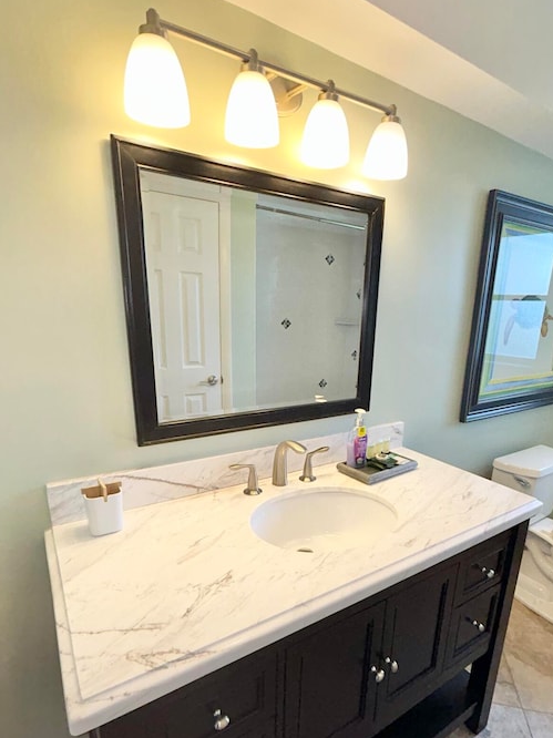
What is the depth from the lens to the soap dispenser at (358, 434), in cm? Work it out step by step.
Edge pixels: (361, 408), (355, 468)
True span across the view ≈ 20.0 cm
Span in pixels = √((361 − 355)² + (468 − 408)²) = 60 px
Focal length ≈ 430 px
Depth = focal length × true span / span in pixels = 430 × 20.0 / 60 = 143.3 cm
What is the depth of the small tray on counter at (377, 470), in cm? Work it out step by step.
Edge pixels: (346, 475), (414, 459)
True span across the view ≈ 22.4 cm
Span in pixels = √((414 − 346)² + (475 − 459)²) = 70 px
Depth = focal length × true span / span in pixels = 430 × 22.4 / 70 = 137.6 cm
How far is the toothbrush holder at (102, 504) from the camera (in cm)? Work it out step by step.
Edge pixels: (99, 480), (99, 536)
True span across the view ≈ 13.0 cm
Span in pixels = 536 − 480 = 56 px
Depth = focal length × true span / span in pixels = 430 × 13.0 / 56 = 99.8 cm
